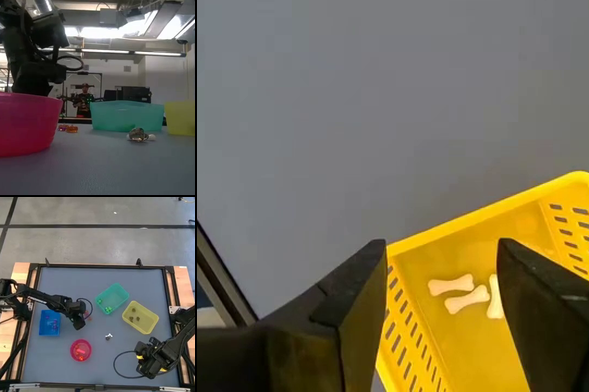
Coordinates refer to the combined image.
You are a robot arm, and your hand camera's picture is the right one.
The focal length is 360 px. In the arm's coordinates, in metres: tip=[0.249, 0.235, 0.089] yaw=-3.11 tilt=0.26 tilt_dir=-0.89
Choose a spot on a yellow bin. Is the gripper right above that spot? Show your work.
Yellow bin: pixel (577, 223)
Where the gripper would land: (453, 229)
Error right in the picture ≈ 0.055 m
Error up in the picture ≈ -0.002 m
Picture right, in the arm's axes = (cos(yaw), sin(yaw)) = (cos(-3.11), sin(-3.11)) = (-1.000, -0.032)
Picture up, in the arm's axes = (-sin(yaw), cos(yaw)) = (0.032, -1.000)
Move = error right * picture right + error up * picture up = 0.055 * (-1.000, -0.032) + (-0.002) * (0.032, -1.000) = (-0.055, 0.000) m
New position = tip + move = (0.249, 0.235) + (-0.055, 0.000) = (0.194, 0.235) m
Length of the move = sqrt((-0.055)^2 + 0.000^2) = 0.055 m
Lined up (within 0.02 m)? 0.055 >= 0.02, so no
